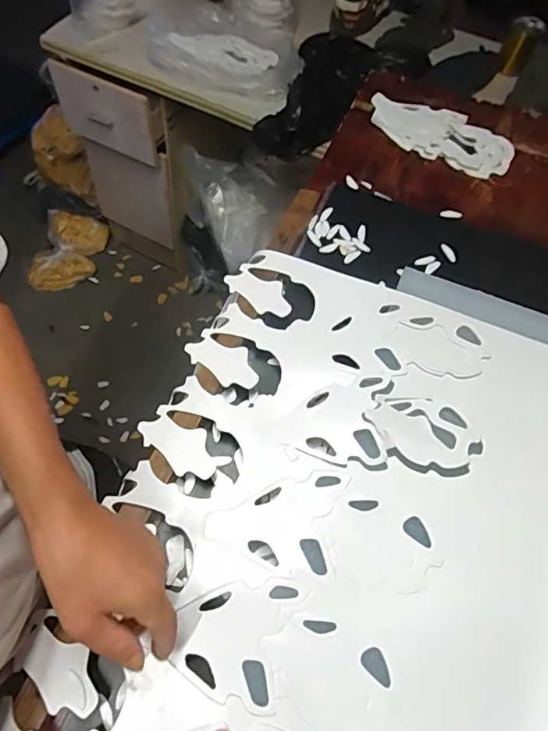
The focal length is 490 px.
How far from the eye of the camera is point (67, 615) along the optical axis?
332 millimetres

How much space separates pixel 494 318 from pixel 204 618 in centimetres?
48.3

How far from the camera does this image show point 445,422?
21.65 inches

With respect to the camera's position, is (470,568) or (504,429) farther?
(504,429)

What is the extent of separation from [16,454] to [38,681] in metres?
0.224

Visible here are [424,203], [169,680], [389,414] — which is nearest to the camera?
[169,680]

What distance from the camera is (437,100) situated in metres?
0.877

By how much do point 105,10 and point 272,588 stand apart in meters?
1.286

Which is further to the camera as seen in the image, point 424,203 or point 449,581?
point 424,203

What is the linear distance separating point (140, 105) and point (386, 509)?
1044 millimetres

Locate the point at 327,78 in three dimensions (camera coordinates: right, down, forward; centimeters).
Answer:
(11.2, -62.1, 108.2)

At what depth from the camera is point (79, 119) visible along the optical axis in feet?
4.050

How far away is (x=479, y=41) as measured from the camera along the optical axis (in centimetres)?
120.9

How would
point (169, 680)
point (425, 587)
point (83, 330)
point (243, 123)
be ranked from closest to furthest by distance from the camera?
point (169, 680) < point (425, 587) < point (243, 123) < point (83, 330)

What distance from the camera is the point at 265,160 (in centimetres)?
134.6

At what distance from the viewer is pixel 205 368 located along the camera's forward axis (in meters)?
0.577

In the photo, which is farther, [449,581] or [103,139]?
[103,139]

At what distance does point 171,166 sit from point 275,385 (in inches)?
39.07

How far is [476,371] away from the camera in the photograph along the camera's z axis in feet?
1.946

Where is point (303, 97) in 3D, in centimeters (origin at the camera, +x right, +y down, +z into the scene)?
(5.7, -55.7, 103.3)

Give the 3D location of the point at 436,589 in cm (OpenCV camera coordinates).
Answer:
(15.0, 20.9, 47.3)

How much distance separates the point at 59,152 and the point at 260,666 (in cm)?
173.3

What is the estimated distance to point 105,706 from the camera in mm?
423
